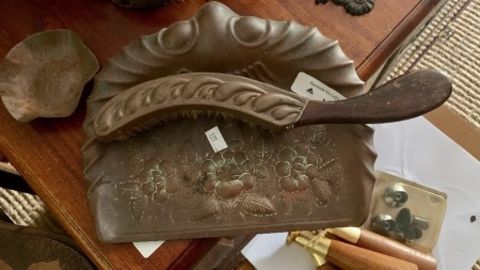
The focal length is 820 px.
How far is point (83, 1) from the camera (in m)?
0.788
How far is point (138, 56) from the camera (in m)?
0.711
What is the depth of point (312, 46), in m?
0.696
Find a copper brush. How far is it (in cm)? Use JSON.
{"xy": [264, 101], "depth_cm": 65.4}
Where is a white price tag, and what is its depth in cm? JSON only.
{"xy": [315, 89], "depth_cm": 69.3}
